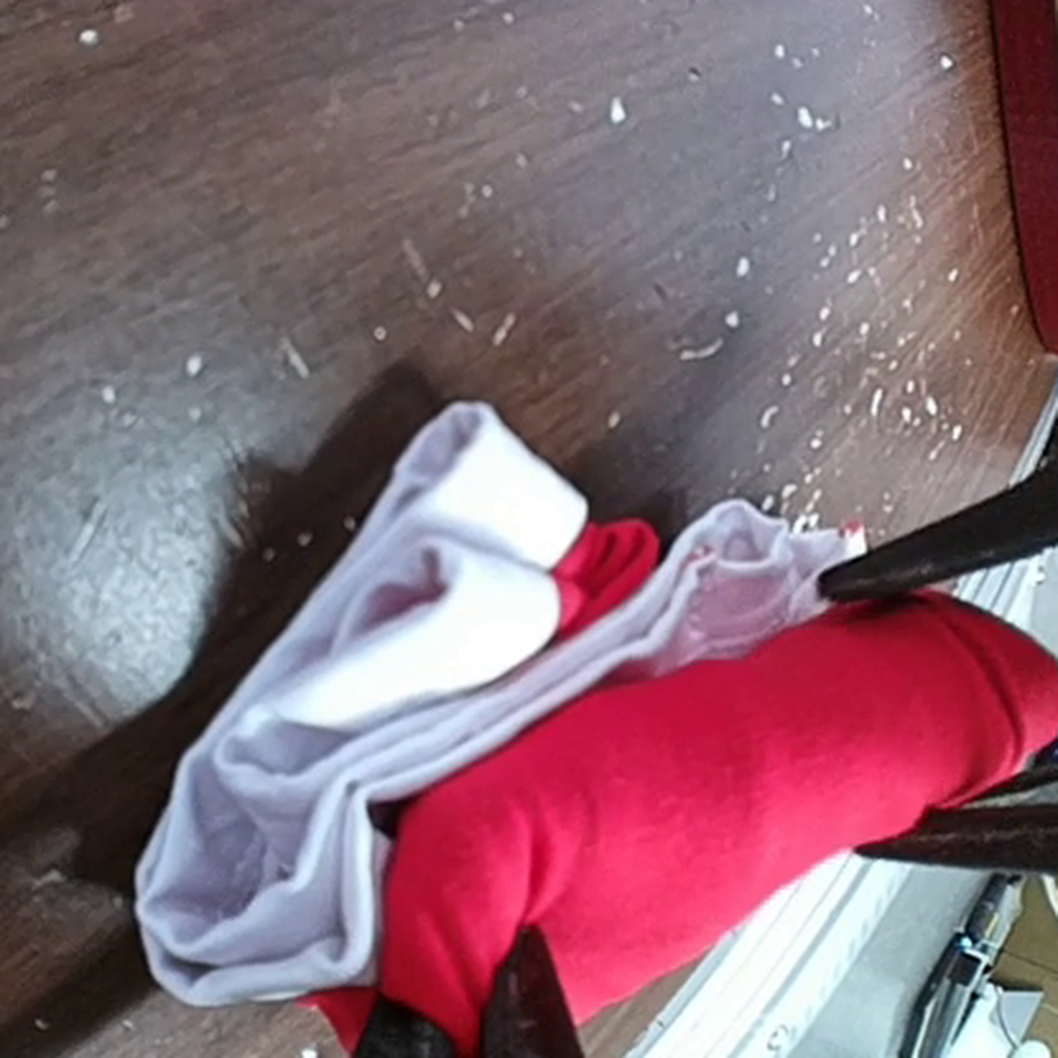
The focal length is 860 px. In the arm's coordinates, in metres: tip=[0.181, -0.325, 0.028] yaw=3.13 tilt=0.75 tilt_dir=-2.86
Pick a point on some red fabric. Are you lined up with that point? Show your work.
Red fabric: at (651, 814)
Going straight down, the gripper lands at: (360, 875)
Error right in the picture ≈ 0.015 m
Error up in the picture ≈ 0.021 m
Picture right, in the arm's axes = (cos(yaw), sin(yaw)) = (cos(3.13), sin(3.13)) = (-1.000, 0.012)
Picture up, in the arm's axes = (-sin(yaw), cos(yaw)) = (-0.012, -1.000)
Move = error right × picture right + error up × picture up = 0.015 × (-1.000, 0.012) + 0.021 × (-0.012, -1.000) = (-0.015, -0.021) m
Target = tip + move = (0.181, -0.325) + (-0.015, -0.021) = (0.166, -0.346) m
Length of the move = √((-0.015)² + (-0.021)²) = 0.026 m
Lined up (within 0.02 m)? 0.026 ≥ 0.02, so no
